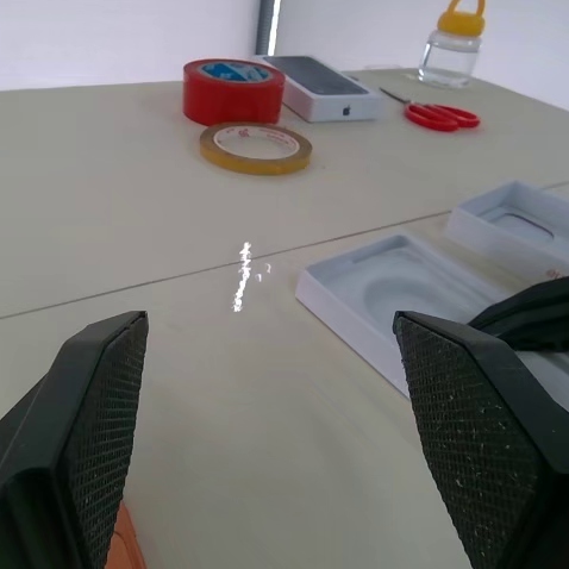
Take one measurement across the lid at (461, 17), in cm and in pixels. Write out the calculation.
Actual size: about 5.7 cm
Edge pixels: (441, 17), (482, 17)
Apparent size = 482 - 441 = 41 px
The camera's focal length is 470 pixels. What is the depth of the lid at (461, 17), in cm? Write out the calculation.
Distance = focal length * actual size / apparent size = 470 * 5.7 / 41 = 65.3 cm
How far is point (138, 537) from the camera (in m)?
0.164
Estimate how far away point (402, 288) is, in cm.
29.7
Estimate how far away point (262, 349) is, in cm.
24.6
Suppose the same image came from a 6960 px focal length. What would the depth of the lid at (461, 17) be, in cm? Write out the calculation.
Distance = focal length * actual size / apparent size = 6960 * 5.7 / 41 = 967.6 cm
